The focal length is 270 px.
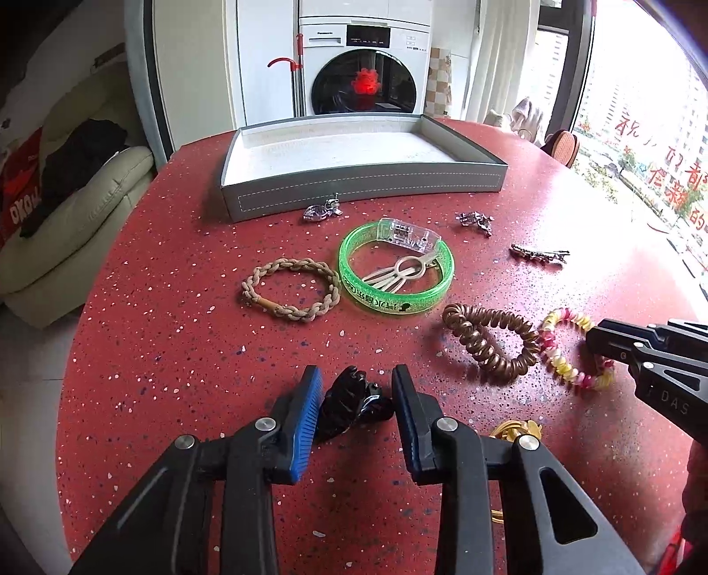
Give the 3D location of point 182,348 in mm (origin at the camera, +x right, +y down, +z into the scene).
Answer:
(-106, 28, 140)

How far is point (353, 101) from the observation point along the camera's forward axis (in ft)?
3.320

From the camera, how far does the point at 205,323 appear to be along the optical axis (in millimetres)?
152

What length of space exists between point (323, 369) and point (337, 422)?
3.7 cm

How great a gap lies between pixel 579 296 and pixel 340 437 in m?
0.215

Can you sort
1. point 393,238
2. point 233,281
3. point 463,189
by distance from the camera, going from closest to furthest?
point 233,281 < point 393,238 < point 463,189

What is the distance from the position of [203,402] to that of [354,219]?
0.174 meters

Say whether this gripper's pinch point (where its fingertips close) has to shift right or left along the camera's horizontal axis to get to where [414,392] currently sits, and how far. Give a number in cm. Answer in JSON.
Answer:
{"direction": "right", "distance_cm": 2.1}

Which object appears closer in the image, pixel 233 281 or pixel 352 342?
pixel 352 342

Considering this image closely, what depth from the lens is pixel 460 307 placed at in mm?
148

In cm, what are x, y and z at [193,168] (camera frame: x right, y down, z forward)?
(-24.0, -19.7, 31.2)

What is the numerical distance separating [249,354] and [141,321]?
9.7cm

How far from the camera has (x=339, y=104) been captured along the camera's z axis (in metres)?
1.010

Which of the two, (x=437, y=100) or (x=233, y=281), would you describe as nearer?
(x=233, y=281)

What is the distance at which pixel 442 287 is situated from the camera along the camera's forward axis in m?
0.154

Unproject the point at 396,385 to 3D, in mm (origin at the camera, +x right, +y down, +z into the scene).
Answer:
(15, 32, 102)

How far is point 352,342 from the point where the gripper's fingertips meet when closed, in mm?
21

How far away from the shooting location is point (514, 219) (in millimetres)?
236

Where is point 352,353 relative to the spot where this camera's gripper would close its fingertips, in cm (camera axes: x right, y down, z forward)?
(-0.2, -0.8, 1.2)

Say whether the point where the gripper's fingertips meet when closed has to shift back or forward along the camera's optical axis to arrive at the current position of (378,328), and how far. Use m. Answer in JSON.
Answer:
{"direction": "forward", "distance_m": 0.022}

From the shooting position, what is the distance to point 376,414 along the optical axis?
11.6 centimetres

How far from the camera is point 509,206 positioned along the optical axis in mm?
251

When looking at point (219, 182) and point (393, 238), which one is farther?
point (219, 182)

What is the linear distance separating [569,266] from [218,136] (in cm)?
57.5

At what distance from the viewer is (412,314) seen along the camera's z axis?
0.159 metres

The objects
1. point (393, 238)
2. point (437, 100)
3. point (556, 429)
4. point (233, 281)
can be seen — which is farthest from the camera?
point (437, 100)

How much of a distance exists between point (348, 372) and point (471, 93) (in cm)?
144.8
